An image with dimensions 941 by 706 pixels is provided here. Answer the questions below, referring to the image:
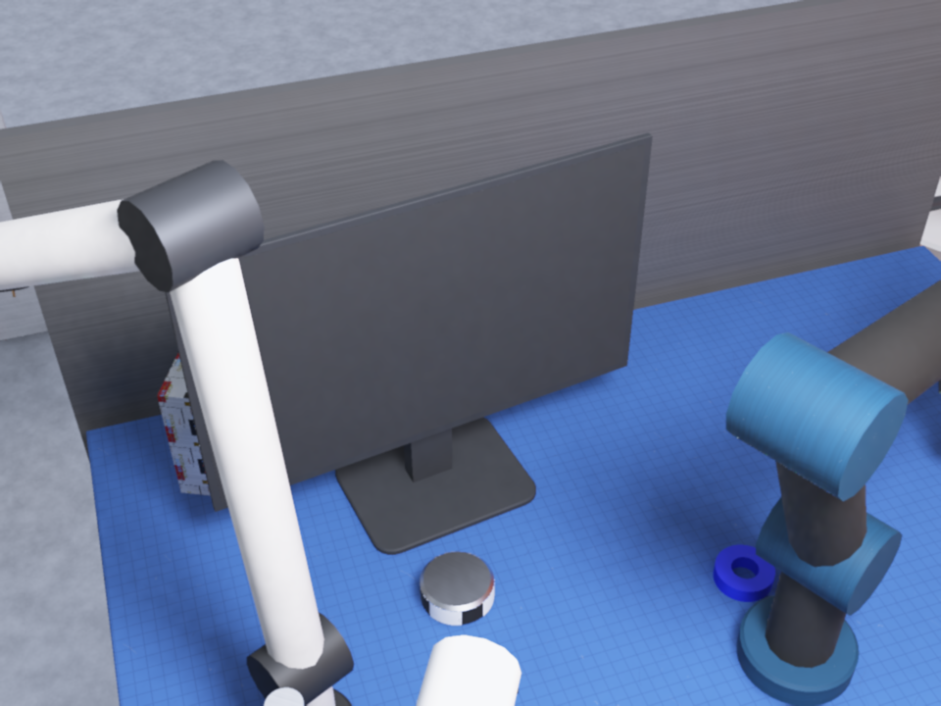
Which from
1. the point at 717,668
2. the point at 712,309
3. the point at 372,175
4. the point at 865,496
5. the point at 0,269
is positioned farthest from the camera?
the point at 712,309

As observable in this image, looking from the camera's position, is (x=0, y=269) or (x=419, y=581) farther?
(x=419, y=581)

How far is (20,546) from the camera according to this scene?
2.628m

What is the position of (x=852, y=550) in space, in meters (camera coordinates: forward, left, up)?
(1.101, -0.357, -0.185)

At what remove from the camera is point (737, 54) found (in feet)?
5.071

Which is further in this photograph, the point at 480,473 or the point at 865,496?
the point at 480,473

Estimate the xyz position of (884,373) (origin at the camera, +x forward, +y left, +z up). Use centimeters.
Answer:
(95.1, -33.5, -1.6)

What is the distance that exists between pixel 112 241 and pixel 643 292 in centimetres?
105.9

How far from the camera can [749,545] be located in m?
1.414

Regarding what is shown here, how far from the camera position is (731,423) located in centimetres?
94.6

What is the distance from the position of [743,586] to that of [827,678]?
146 mm

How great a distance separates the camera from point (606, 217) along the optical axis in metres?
1.340

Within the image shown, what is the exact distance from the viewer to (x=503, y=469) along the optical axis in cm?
149.7

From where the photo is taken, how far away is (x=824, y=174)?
5.686ft

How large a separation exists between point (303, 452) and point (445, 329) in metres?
0.215

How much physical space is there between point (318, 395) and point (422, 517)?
0.766ft

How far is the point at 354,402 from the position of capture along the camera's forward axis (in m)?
1.333
